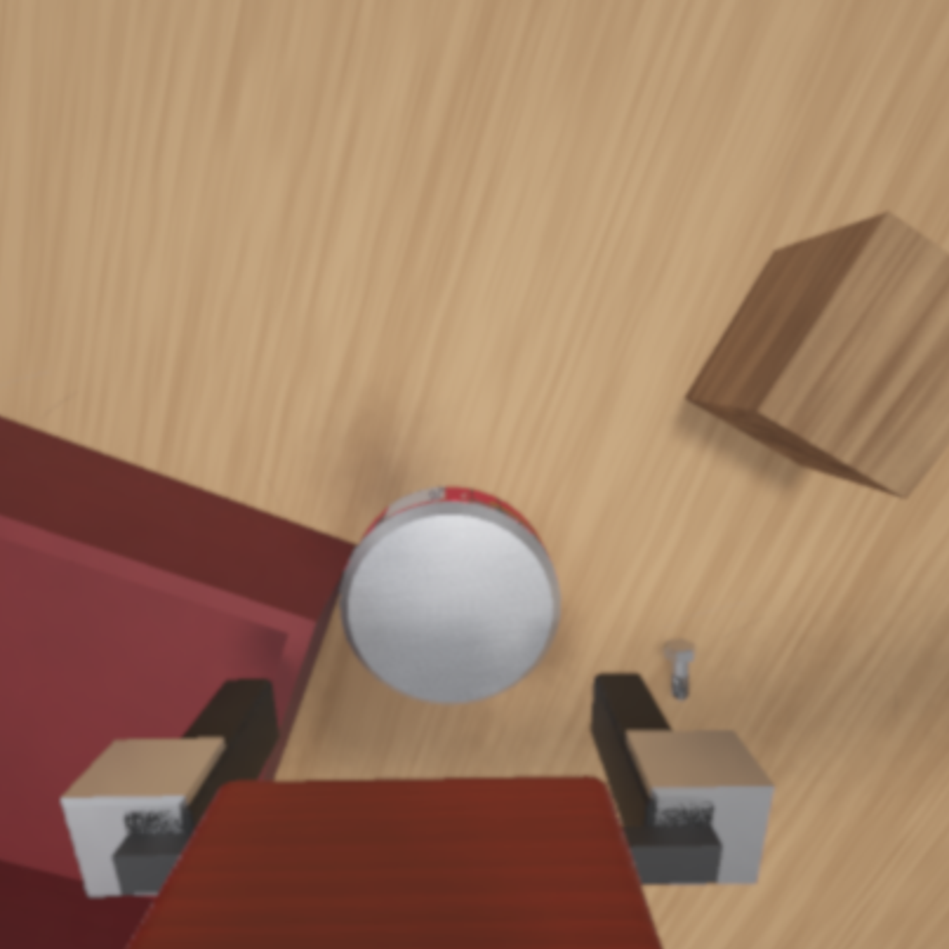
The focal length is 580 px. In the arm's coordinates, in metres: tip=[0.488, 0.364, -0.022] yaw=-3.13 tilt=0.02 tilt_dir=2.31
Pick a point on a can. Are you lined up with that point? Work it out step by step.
Can: at (450, 596)
Going straight down, the gripper lands at: (440, 608)
Gap right in the picture ≈ 0.004 m
Gap up in the picture ≈ 0.005 m
Picture right, in the arm's axes = (cos(yaw), sin(yaw)) = (cos(-3.13), sin(-3.13)) = (-1.000, -0.012)
Picture up, in the arm's axes = (-sin(yaw), cos(yaw)) = (0.012, -1.000)
Move = gap right × picture right + gap up × picture up = 0.004 × (-1.000, -0.012) + 0.005 × (0.012, -1.000) = (-0.004, -0.005) m
Target = tip + move = (0.488, 0.364) + (-0.004, -0.005) = (0.484, 0.359) m
Length of the move = √((-0.004)² + (-0.005)²) = 0.006 m
Lined up (within 0.02 m)? 0.006 < 0.02, so yes
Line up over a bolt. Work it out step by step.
Bolt: at (679, 665)
Going straight down, the gripper lands at: (440, 608)
Gap right in the picture ≈ 0.105 m
Gap up in the picture ≈ -0.040 m
Picture right, in the arm's axes = (cos(yaw), sin(yaw)) = (cos(-3.13), sin(-3.13)) = (-1.000, -0.012)
Picture up, in the arm's axes = (-sin(yaw), cos(yaw)) = (0.012, -1.000)
Move = gap right × picture right + gap up × picture up = 0.105 × (-1.000, -0.012) + (-0.040) × (0.012, -1.000) = (-0.105, 0.039) m
Target = tip + move = (0.488, 0.364) + (-0.105, 0.039) = (0.383, 0.403) m
Length of the move = √((-0.105)² + 0.039²) = 0.112 m
Lined up before moving (within 0.02 m)? 0.112 ≥ 0.02, so no
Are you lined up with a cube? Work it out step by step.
Cube: at (863, 354)
Going straight down, the gripper lands at: (440, 608)
Gap right in the picture ≈ 0.125 m
Gap up in the picture ≈ 0.090 m
Picture right, in the arm's axes = (cos(yaw), sin(yaw)) = (cos(-3.13), sin(-3.13)) = (-1.000, -0.012)
Picture up, in the arm's axes = (-sin(yaw), cos(yaw)) = (0.012, -1.000)
Move = gap right × picture right + gap up × picture up = 0.125 × (-1.000, -0.012) + 0.090 × (0.012, -1.000) = (-0.124, -0.091) m
Target = tip + move = (0.488, 0.364) + (-0.124, -0.091) = (0.364, 0.273) m
Length of the move = √((-0.124)² + (-0.091)²) = 0.154 m
Lined up (within 0.02 m)? 0.154 ≥ 0.02, so no
